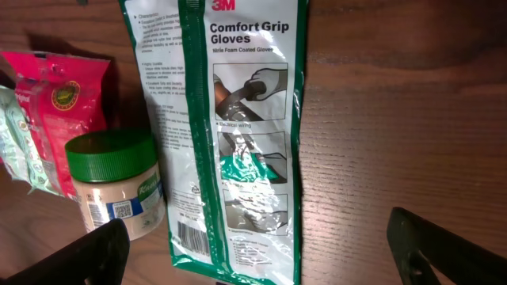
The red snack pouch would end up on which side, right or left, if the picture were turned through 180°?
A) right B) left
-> A
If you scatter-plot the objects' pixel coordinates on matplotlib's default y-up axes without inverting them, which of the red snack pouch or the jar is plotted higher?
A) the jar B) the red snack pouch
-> A
